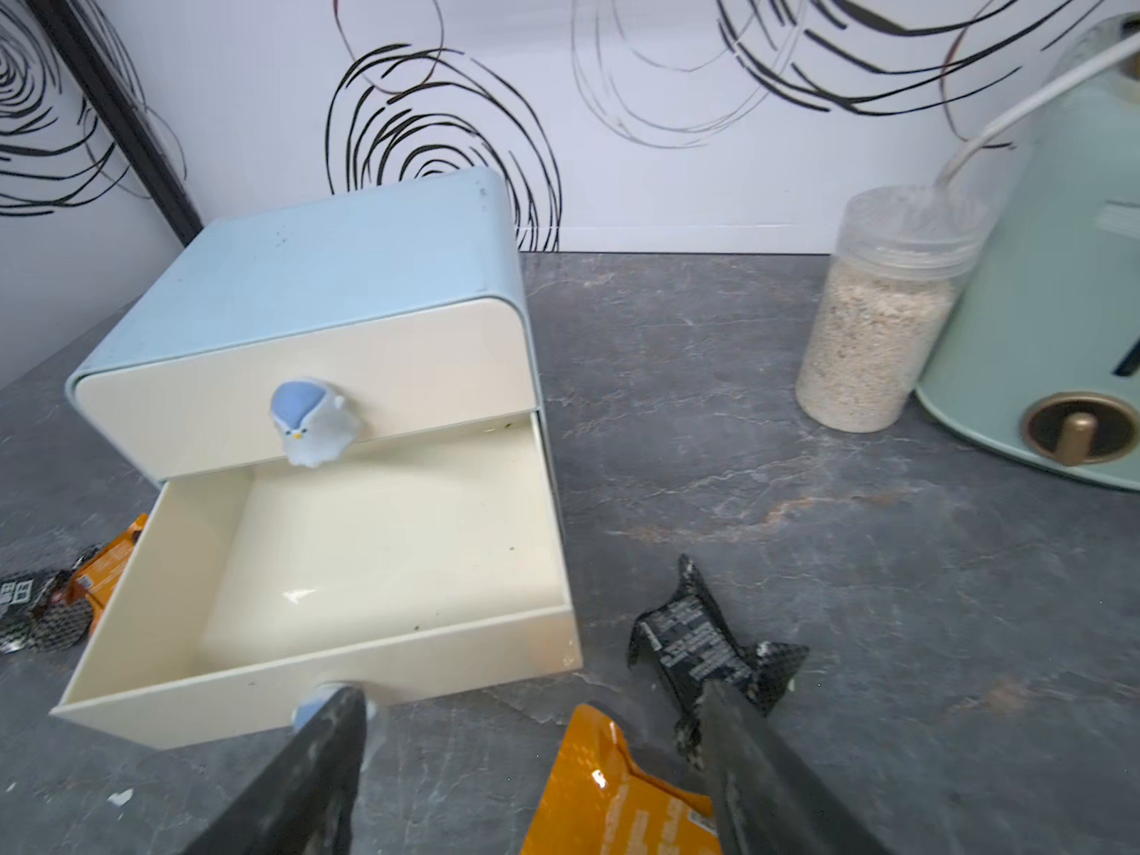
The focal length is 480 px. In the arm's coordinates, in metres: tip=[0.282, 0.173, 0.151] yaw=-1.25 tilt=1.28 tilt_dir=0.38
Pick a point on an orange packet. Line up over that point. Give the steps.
Orange packet: at (614, 811)
Spot straight below the gripper: (603, 828)
Offset right in the image ≈ 0.005 m
Offset up in the image ≈ 0.005 m
Image right, in the arm's axes = (cos(yaw), sin(yaw)) = (cos(-1.25), sin(-1.25)) = (0.315, -0.949)
Image up, in the arm's axes = (-sin(yaw), cos(yaw)) = (0.949, 0.315)
Move = offset right × image right + offset up × image up = 0.005 × (0.315, -0.949) + 0.005 × (0.949, 0.315) = (0.006, -0.003) m
Goal = tip + move = (0.282, 0.173) + (0.006, -0.003) = (0.288, 0.170) m
Distance to move = √(0.006² + (-0.003)²) = 0.007 m
Lined up already (within 0.02 m)? 0.007 < 0.02, so yes
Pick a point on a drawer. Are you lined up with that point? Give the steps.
Drawer: at (376, 571)
Spot straight below the gripper: (603, 828)
Offset right in the image ≈ -0.092 m
Offset up in the image ≈ 0.083 m
Image right, in the arm's axes = (cos(yaw), sin(yaw)) = (cos(-1.25), sin(-1.25)) = (0.315, -0.949)
Image up, in the arm's axes = (-sin(yaw), cos(yaw)) = (0.949, 0.315)
Move = offset right × image right + offset up × image up = -0.092 × (0.315, -0.949) + 0.083 × (0.949, 0.315) = (0.050, 0.113) m
Goal = tip + move = (0.282, 0.173) + (0.050, 0.113) = (0.332, 0.286) m
Distance to move = √(0.050² + 0.113²) = 0.124 m
Lined up (within 0.02 m)? 0.124 ≥ 0.02, so no
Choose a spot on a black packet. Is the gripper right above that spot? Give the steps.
Black packet: at (20, 615)
Spot straight below the gripper: (603, 828)
Offset right in the image ≈ -0.340 m
Offset up in the image ≈ 0.098 m
Image right, in the arm's axes = (cos(yaw), sin(yaw)) = (cos(-1.25), sin(-1.25)) = (0.315, -0.949)
Image up, in the arm's axes = (-sin(yaw), cos(yaw)) = (0.949, 0.315)
Move = offset right × image right + offset up × image up = -0.340 × (0.315, -0.949) + 0.098 × (0.949, 0.315) = (-0.014, 0.354) m
Goal = tip + move = (0.282, 0.173) + (-0.014, 0.354) = (0.268, 0.527) m
Distance to move = √((-0.014)² + 0.354²) = 0.354 m
Lined up (within 0.02 m)? 0.354 ≥ 0.02, so no
